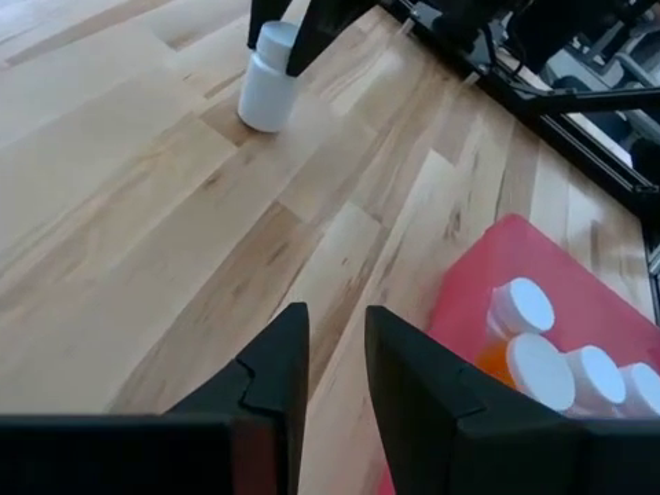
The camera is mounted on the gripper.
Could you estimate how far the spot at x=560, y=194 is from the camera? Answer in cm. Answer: 55.8
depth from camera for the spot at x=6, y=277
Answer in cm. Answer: 20.4
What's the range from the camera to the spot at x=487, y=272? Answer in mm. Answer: 321
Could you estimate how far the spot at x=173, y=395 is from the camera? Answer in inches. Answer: 8.5
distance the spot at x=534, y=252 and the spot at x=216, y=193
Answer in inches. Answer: 9.3
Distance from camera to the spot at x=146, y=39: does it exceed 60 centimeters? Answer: no
